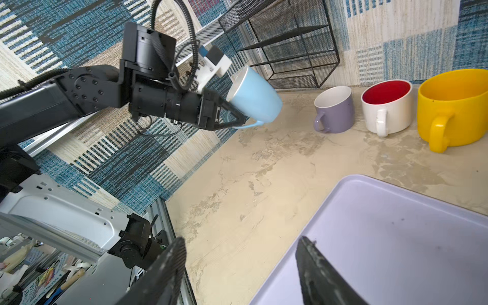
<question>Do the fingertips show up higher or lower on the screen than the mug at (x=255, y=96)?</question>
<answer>Lower.</answer>
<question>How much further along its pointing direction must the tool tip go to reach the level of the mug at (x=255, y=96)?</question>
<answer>Roughly 11 in.</answer>
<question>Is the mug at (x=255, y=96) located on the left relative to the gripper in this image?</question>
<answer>Nope.</answer>
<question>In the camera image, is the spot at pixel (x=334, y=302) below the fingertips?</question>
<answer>Yep.</answer>
